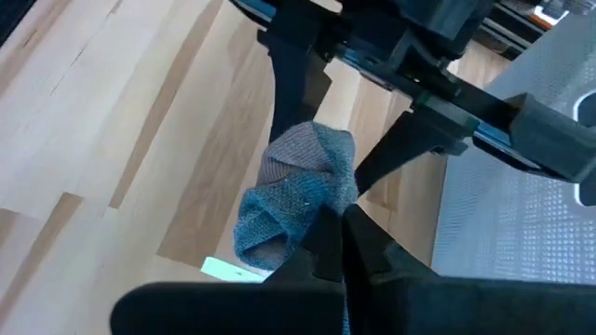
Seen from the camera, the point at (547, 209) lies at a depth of 210 mm.
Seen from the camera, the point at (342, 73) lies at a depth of 360 mm.
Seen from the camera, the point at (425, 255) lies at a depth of 337 mm.
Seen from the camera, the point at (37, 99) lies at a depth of 258 mm.
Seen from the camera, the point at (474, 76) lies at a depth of 427 mm.
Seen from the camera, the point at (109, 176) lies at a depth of 261 mm.
